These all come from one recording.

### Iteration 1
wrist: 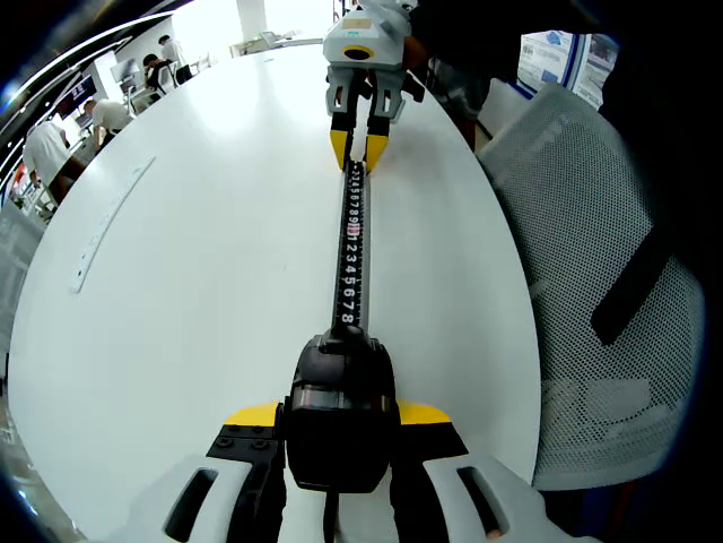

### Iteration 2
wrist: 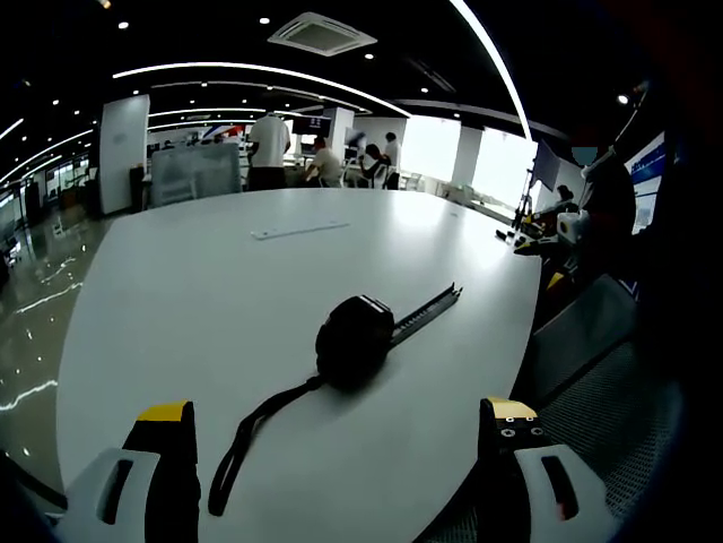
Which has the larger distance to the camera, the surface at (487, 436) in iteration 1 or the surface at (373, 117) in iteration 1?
surface at (373, 117) in iteration 1
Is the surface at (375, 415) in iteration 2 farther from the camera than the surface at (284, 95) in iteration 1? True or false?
false
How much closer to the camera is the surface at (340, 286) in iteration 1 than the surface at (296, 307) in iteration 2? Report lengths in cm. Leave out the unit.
15.7
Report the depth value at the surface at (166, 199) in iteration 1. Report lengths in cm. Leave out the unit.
24.7
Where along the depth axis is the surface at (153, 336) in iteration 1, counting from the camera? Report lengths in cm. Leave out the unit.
16.8
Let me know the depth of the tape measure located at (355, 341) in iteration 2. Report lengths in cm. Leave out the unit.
21.7
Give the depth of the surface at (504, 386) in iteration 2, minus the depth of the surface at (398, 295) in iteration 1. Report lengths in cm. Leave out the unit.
6.6
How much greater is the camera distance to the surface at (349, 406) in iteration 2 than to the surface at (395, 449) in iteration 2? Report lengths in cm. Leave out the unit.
3.7
